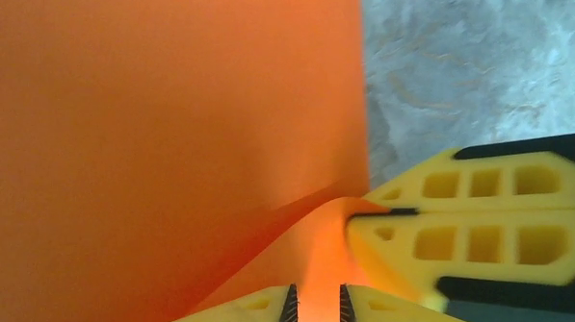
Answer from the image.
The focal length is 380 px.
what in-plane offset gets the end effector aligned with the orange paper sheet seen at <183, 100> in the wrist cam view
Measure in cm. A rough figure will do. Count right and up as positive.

-3, 5

